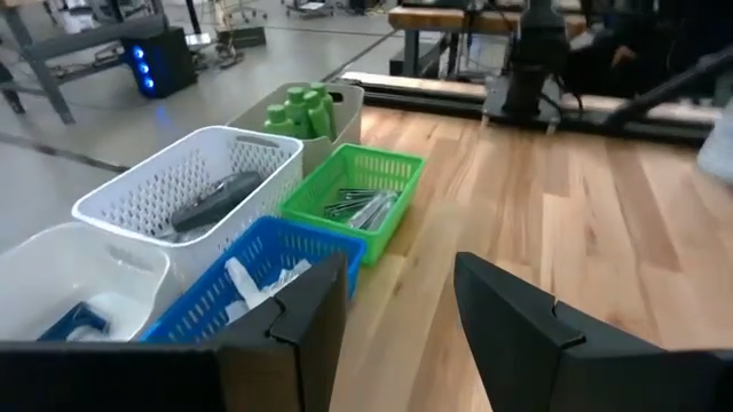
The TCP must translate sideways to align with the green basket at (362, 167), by 2.0 centimeters to the left.
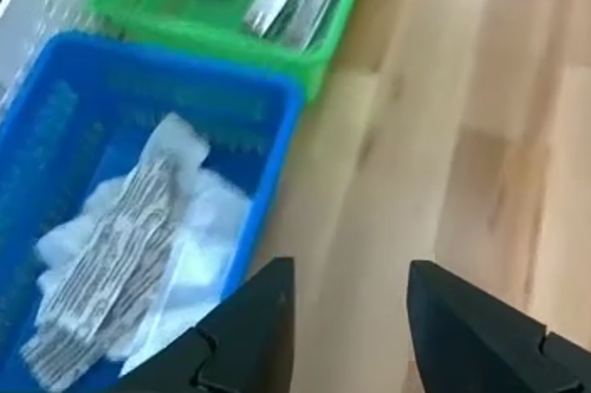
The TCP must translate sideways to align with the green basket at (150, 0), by 8.7 centimeters to the left.
